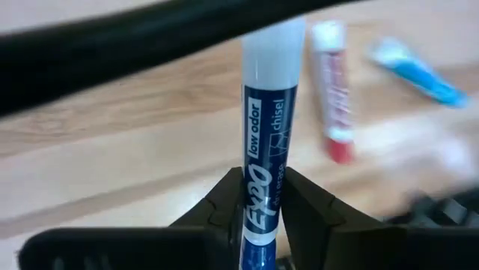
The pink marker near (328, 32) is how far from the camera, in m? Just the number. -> 0.158
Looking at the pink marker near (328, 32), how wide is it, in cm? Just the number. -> 2.1
